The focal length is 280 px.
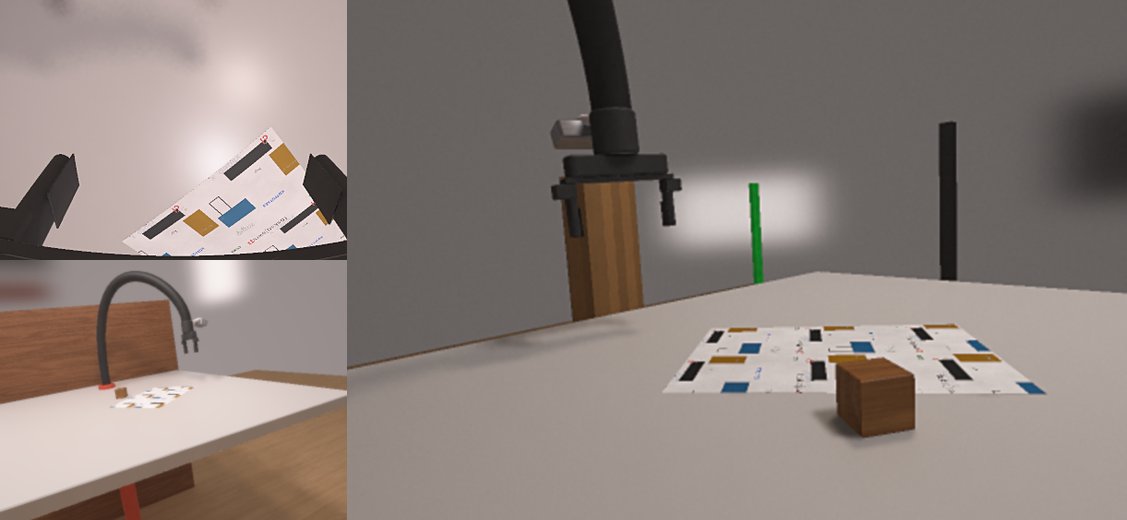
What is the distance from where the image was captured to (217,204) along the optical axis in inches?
11.63

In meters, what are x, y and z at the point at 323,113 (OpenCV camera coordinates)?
(0.153, -0.016, 0.261)

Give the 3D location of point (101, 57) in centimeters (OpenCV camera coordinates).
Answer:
(-6.1, -6.2, 23.1)

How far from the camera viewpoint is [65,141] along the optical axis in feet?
0.852

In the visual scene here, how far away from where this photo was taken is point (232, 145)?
26.9 cm

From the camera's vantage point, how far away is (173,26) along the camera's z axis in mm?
224

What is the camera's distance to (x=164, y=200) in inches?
11.44

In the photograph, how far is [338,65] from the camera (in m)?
0.241

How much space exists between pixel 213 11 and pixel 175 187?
17.3 cm

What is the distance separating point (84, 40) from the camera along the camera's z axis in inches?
8.83

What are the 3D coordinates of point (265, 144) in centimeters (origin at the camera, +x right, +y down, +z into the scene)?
(9.1, 1.4, 27.0)

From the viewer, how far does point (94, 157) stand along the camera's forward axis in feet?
0.877

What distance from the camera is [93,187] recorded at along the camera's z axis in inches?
11.07
